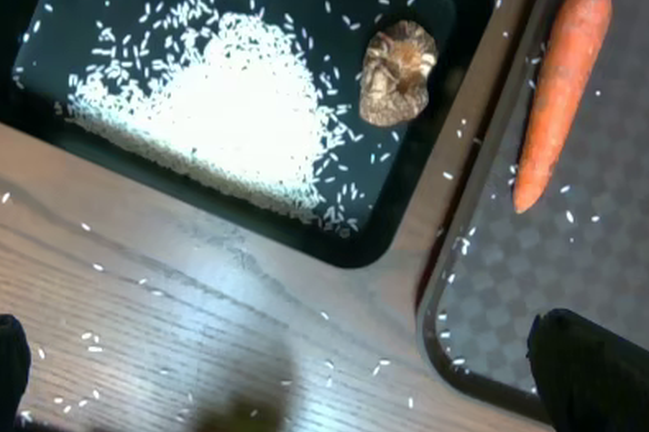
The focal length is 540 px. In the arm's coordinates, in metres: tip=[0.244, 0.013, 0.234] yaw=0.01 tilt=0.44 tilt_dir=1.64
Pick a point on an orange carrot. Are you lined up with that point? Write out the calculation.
Orange carrot: pixel (584, 17)
Going straight down, the gripper lands at: (288, 197)
Error right in the picture ≈ 0.166 m
Error up in the picture ≈ 0.108 m
Picture right, in the arm's axes = (cos(yaw), sin(yaw)) = (cos(0.01), sin(0.01)) = (1.000, 0.010)
Picture up, in the arm's axes = (-sin(yaw), cos(yaw)) = (-0.010, 1.000)
Move = error right × picture right + error up × picture up = 0.166 × (1.000, 0.010) + 0.108 × (-0.010, 1.000) = (0.165, 0.110) m
Goal = tip + move = (0.244, 0.013) + (0.165, 0.110) = (0.409, 0.123) m
Length of the move = √(0.165² + 0.110²) = 0.198 m
Lined up (within 0.02 m)? 0.198 ≥ 0.02, so no
